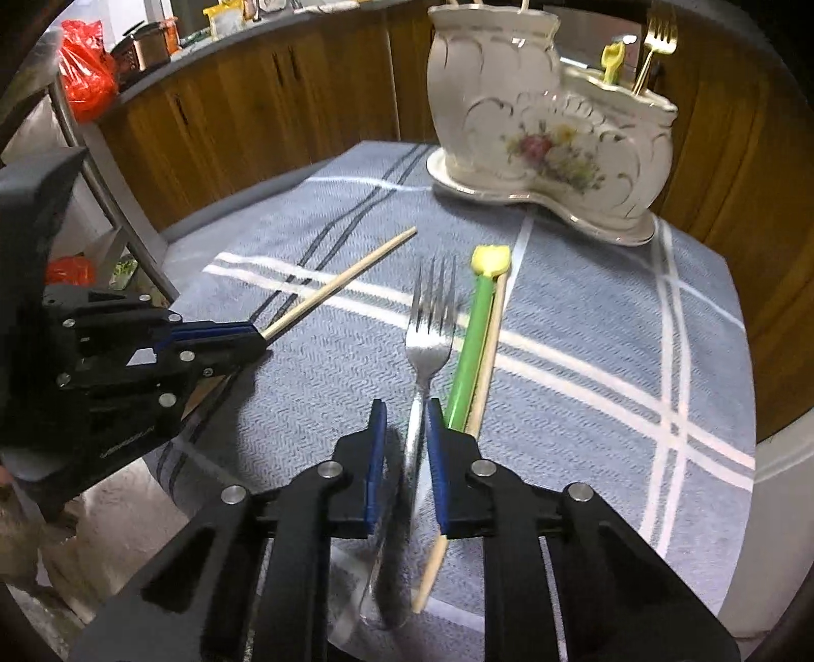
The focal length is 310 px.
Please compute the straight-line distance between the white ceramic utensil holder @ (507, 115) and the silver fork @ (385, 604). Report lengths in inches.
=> Roughly 9.9in.
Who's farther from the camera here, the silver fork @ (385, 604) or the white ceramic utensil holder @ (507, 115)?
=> The white ceramic utensil holder.
